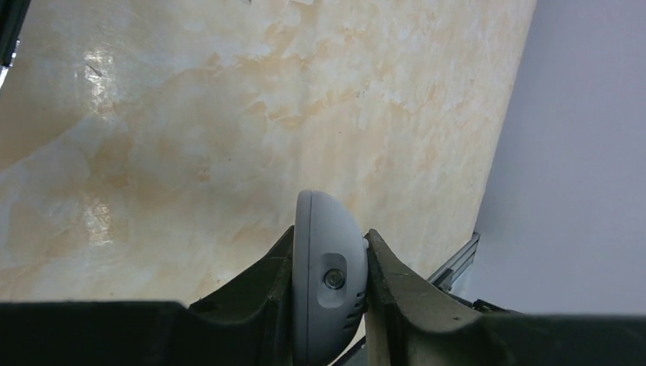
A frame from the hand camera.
Query: The point at [96, 123] — depth?
[A] 0.30 m
[B] 0.14 m
Result: B
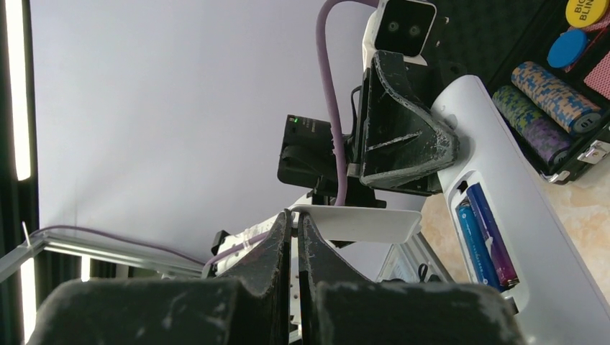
Query: The point at [103, 113] — depth?
[A] 0.47 m
[B] 1.05 m
[C] 0.70 m
Result: C
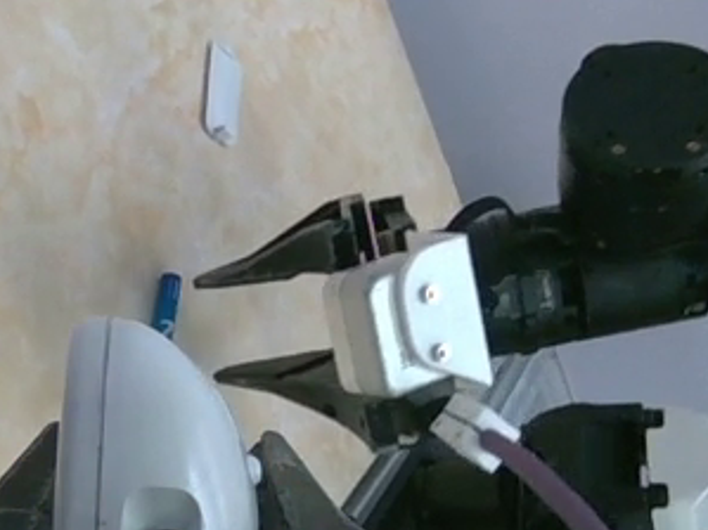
Query: The point at [453, 128] — depth?
[A] 0.43 m
[B] 0.91 m
Result: B
